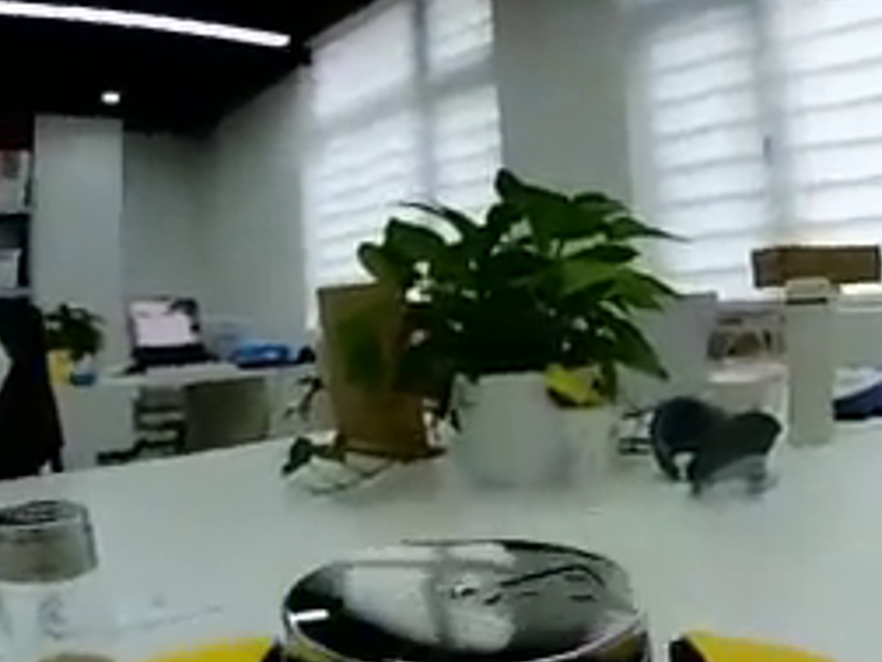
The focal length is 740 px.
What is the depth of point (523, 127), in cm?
299.3
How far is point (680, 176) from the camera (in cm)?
250.6
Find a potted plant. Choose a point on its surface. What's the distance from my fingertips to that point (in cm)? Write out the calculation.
Where the fingertips would meet: at (474, 607), depth ≈ 12.4 cm
Potted plant: at (523, 295), depth ≈ 82.9 cm
Ahead = object depth − fingertip depth = 82.9 − 12.4 = 70.5 cm
Right of the fingertips ≈ 4.1 cm
Down from the fingertips ≈ -8.1 cm
Total distance = √(ahead² + right² + down²) = √(70.5² + 4.1² + (-8.1)²) = 71.1 cm
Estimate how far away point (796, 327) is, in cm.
93.1
